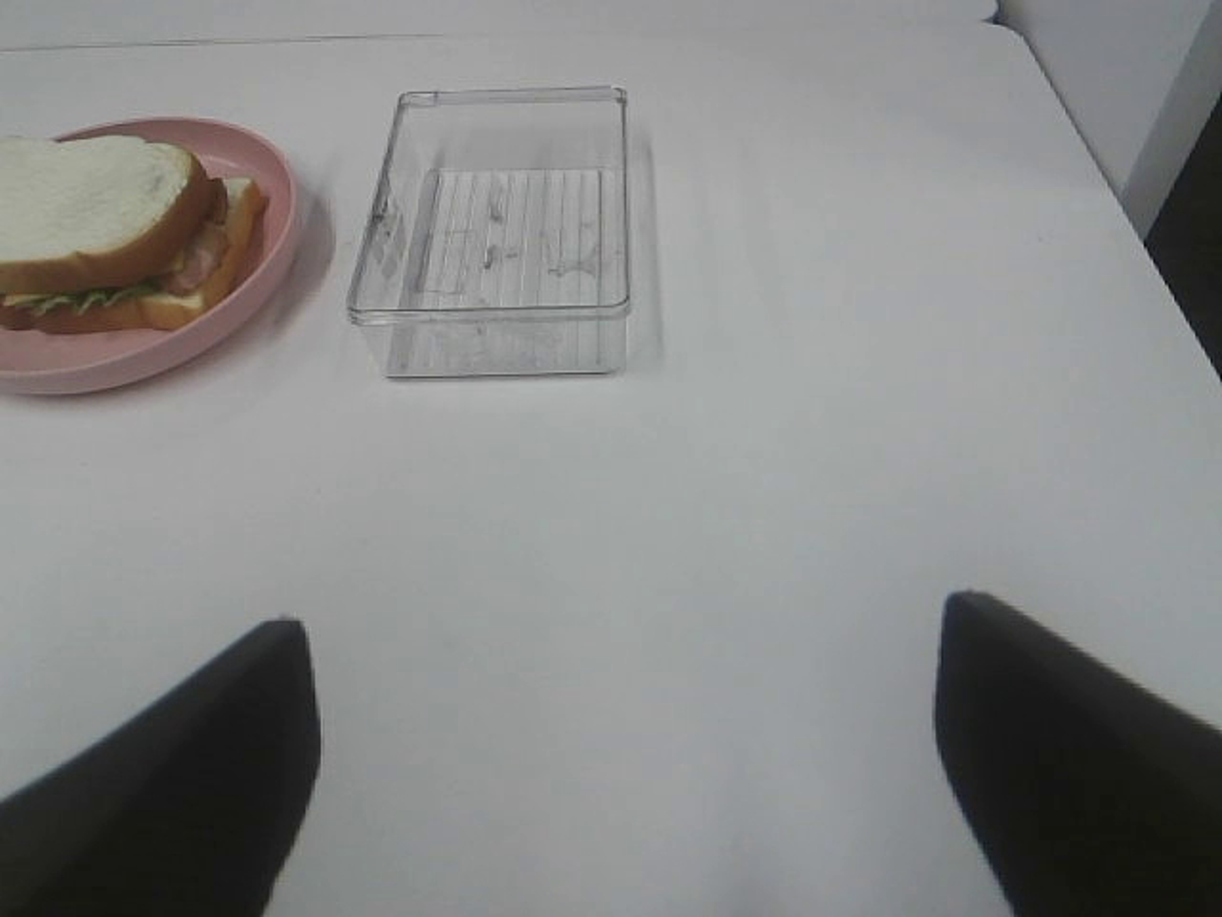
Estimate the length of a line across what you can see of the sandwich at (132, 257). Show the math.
Real span: about 10.5 cm
Opposite edges: (132, 138), (132, 327)
Apparent span = 327 - 138 = 189 px
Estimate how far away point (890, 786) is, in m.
0.344
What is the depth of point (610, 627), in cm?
38.7
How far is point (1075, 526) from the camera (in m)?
0.410
